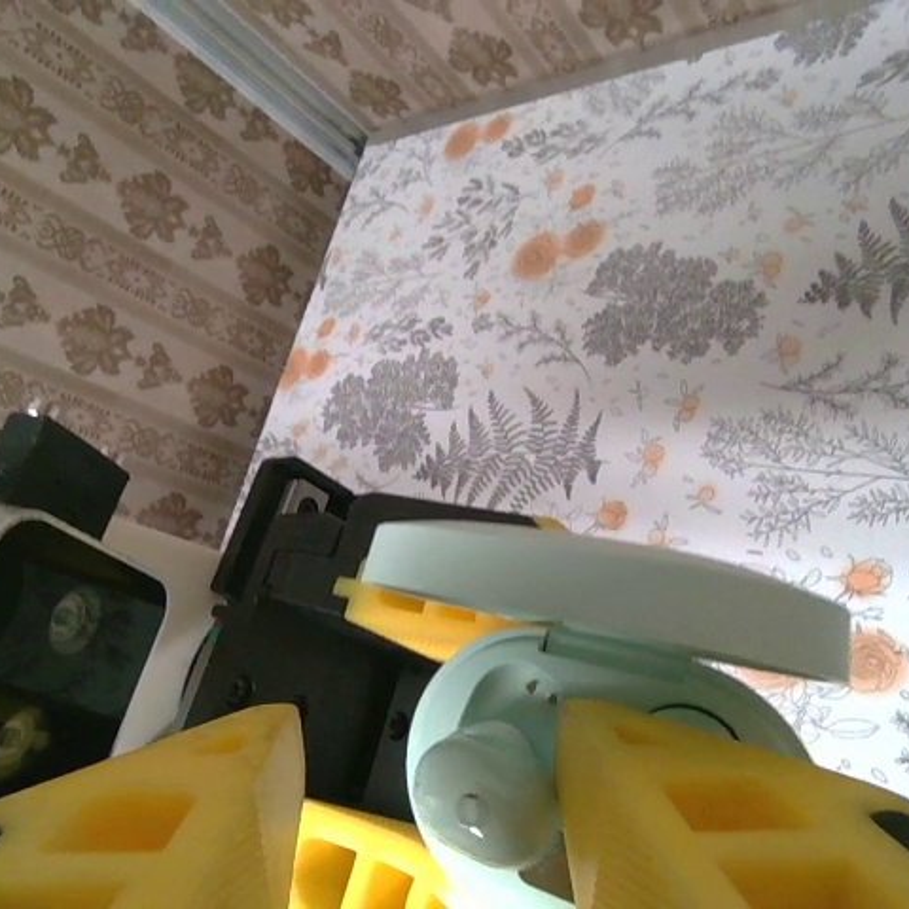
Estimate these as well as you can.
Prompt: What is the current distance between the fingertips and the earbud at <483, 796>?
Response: 0.4 inches

